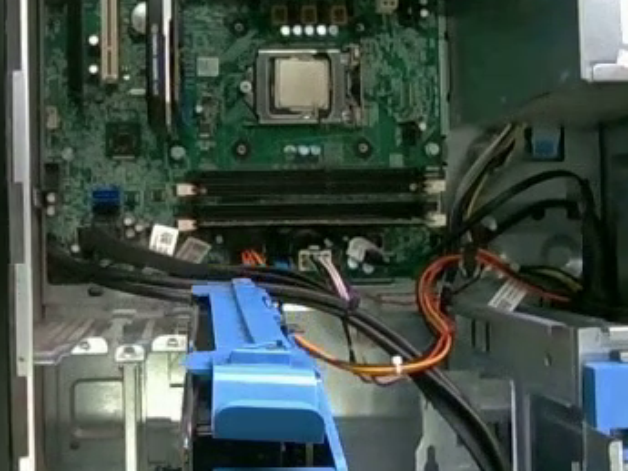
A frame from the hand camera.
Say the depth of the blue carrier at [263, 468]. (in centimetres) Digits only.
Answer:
11.4
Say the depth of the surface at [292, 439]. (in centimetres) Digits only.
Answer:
11.2
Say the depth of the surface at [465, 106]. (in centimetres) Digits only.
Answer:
44.7
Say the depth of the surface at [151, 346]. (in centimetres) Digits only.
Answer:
28.9
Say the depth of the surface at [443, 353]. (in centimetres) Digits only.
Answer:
37.6
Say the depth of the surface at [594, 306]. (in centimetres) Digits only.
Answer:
45.3
